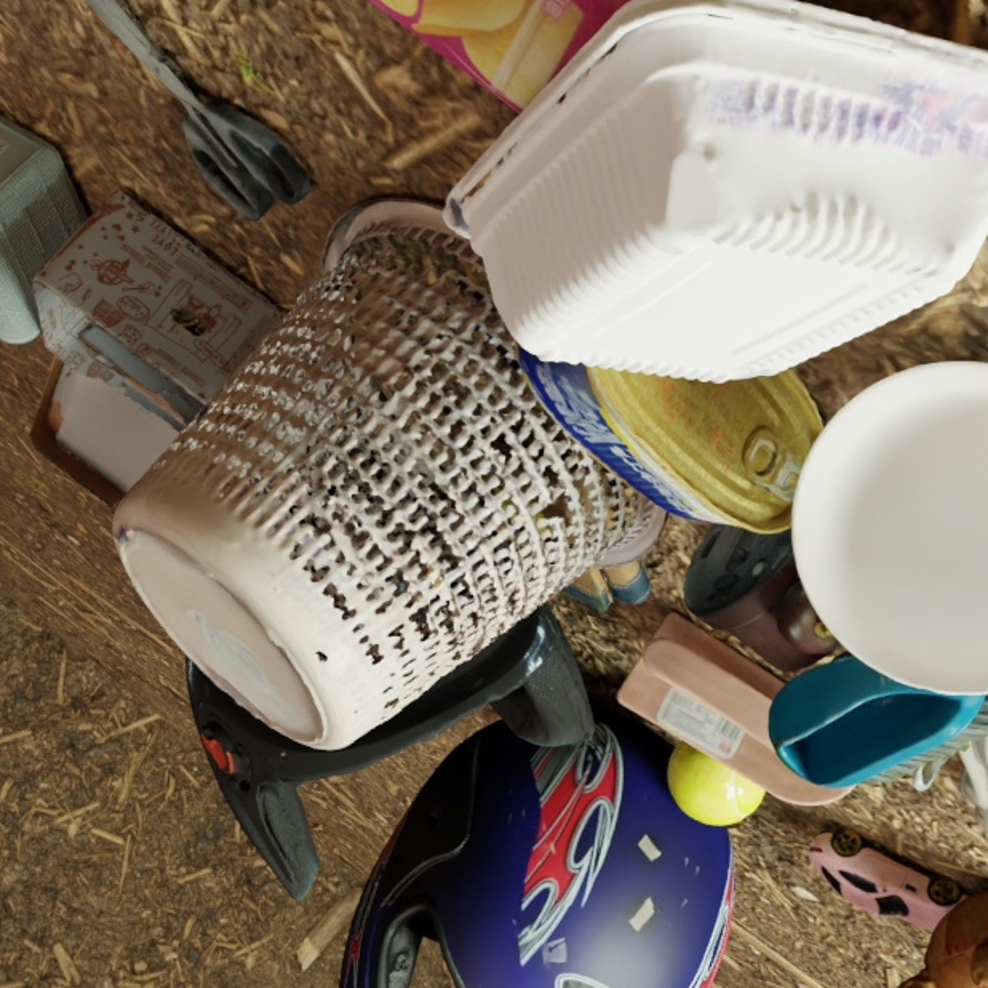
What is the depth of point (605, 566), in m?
0.817
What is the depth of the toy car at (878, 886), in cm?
99.3
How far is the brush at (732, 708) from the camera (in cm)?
85.8
